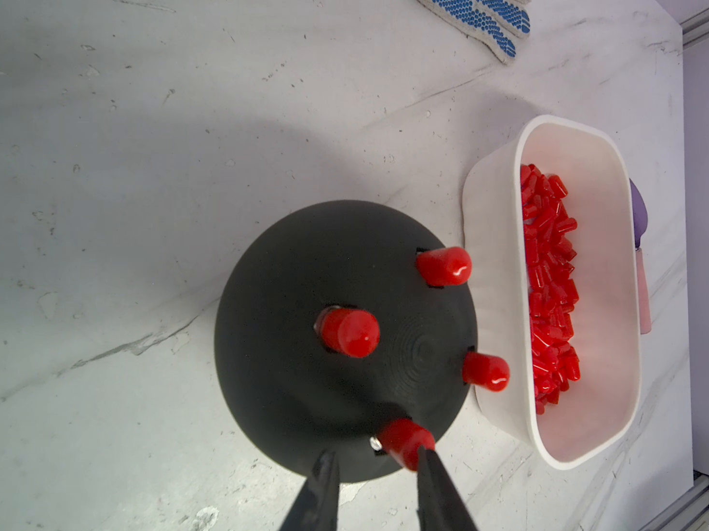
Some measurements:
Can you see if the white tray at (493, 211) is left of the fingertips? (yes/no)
no
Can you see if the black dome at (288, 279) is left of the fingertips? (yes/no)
yes
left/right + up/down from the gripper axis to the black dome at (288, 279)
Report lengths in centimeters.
3.1 cm left, then 4.1 cm up
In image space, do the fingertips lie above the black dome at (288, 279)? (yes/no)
no
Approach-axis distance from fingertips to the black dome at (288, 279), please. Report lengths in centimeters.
3.3 cm
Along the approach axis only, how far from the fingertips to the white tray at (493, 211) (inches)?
6.8 in
